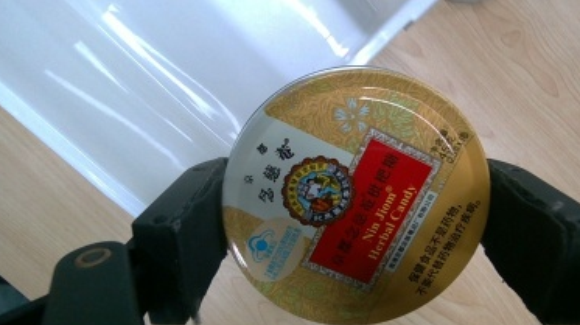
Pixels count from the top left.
For a 0.02 m opening, is the round candy tin seen at (355, 198) narrow enough?
(A) Yes
(B) No
Answer: B
